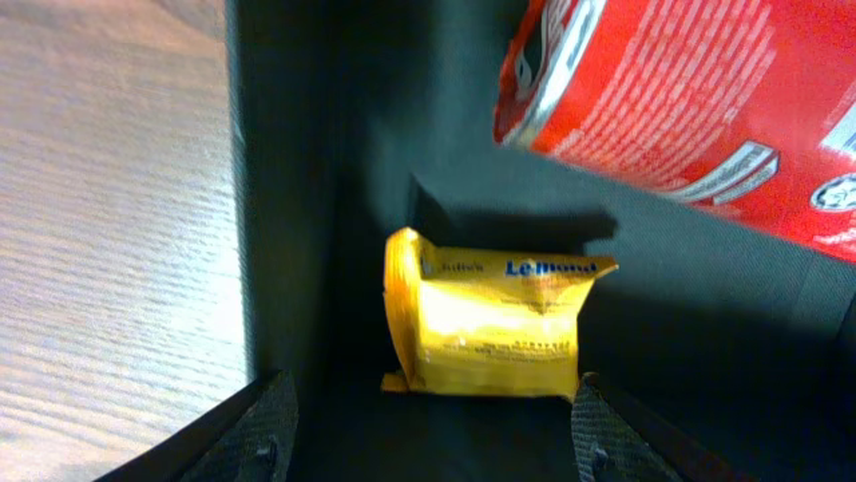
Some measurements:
What movement along the gripper's own three axes takes its tips to the red cylindrical can? Reply in plain English.
Answer: Should be 47 millimeters right, 62 millimeters up and 11 millimeters forward.
Would the tool's pointing direction hit within 8 millimeters of the yellow packet? True or false?
Answer: false
How far ahead, along the approach direction, is the yellow packet from the gripper fingers? Reply in plain English.
Answer: Still 44 millimeters.
